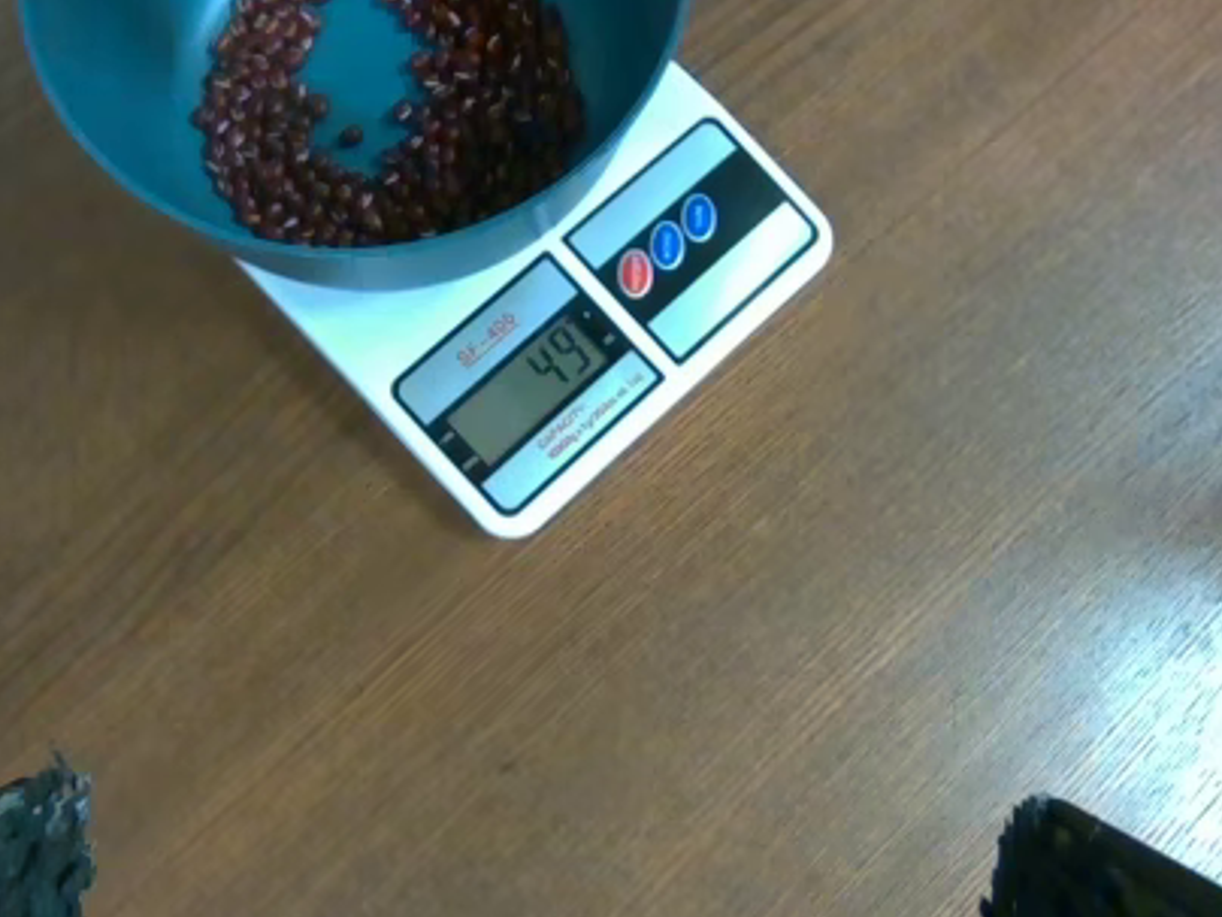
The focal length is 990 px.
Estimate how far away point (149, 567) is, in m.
0.31
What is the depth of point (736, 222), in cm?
32.3
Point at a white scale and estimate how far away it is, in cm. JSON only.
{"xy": [518, 367], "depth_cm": 31.0}
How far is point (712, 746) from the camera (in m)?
0.30
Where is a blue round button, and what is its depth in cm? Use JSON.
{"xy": [700, 210], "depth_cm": 32.3}
